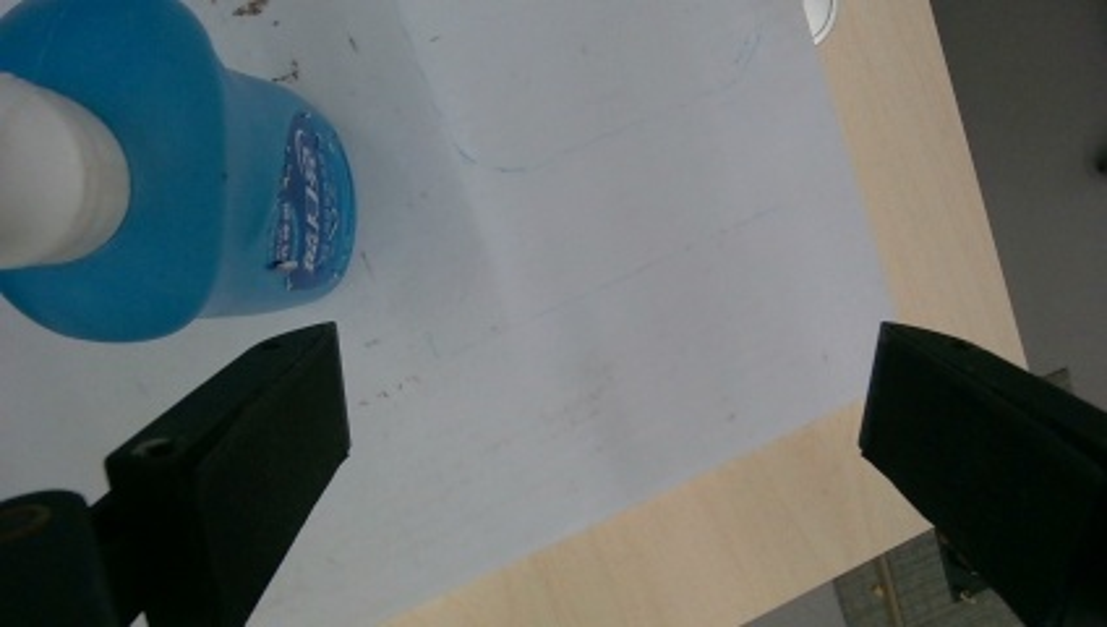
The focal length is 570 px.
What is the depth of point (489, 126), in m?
0.287
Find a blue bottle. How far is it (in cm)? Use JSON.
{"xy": [228, 239], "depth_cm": 13.4}
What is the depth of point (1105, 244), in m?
1.169
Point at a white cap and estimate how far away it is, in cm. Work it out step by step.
Position in the image: (63, 163)
Opposite edges: (65, 97), (65, 259)
Size in the image = 259 - 97 = 162 px
Actual size ≈ 2.9 cm
Distance from the camera = focal length × actual size / size in the image = 570 × 2.9 / 162 = 10.2 cm
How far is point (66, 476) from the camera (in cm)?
27.8
